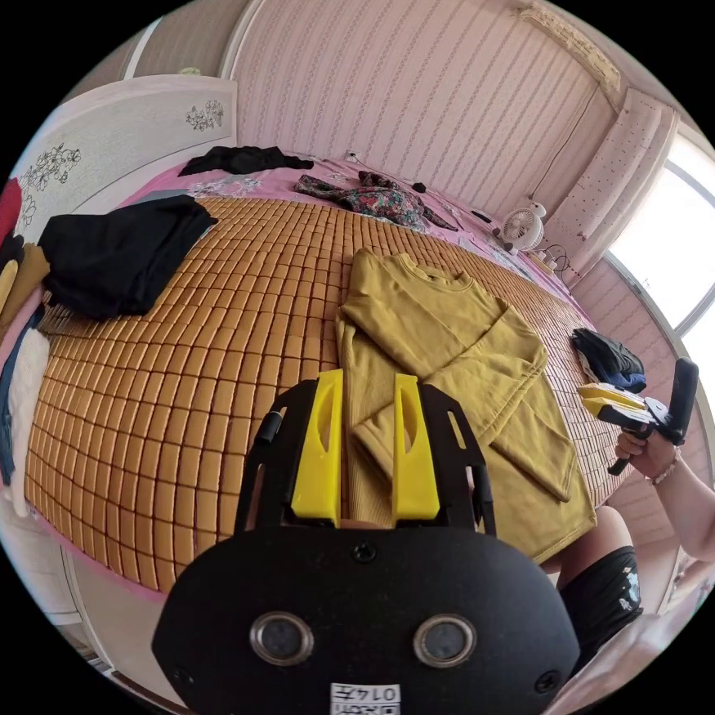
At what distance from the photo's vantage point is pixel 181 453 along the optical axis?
190 mm

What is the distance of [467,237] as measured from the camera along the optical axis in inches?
32.80

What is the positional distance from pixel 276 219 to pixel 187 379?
0.464 metres

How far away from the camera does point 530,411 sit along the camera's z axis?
1.093ft

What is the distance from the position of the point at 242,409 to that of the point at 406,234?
65.8 cm

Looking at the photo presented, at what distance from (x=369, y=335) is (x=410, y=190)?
1.189m

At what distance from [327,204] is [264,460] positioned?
75.8cm

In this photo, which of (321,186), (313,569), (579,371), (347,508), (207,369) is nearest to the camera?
(313,569)

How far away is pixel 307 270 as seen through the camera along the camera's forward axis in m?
0.403

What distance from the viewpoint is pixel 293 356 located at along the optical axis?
0.957ft

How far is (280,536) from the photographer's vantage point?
1.80 inches

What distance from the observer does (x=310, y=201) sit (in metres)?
0.625

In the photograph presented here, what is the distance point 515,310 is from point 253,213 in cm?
72.9

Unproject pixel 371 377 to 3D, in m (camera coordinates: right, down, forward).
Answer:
(0.018, 0.027, 0.301)

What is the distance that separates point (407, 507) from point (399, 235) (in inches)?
27.84

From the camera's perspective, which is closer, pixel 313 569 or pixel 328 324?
pixel 313 569

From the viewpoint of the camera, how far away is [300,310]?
1.123 ft

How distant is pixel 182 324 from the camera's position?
277 millimetres

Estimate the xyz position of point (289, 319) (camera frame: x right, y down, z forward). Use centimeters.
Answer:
(-10.0, -5.6, 33.1)

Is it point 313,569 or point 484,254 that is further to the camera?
point 484,254

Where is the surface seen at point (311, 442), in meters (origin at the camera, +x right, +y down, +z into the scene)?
(-0.017, 0.031, 0.080)

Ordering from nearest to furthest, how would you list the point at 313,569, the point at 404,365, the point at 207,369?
1. the point at 313,569
2. the point at 207,369
3. the point at 404,365

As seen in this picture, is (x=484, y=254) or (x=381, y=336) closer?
(x=381, y=336)
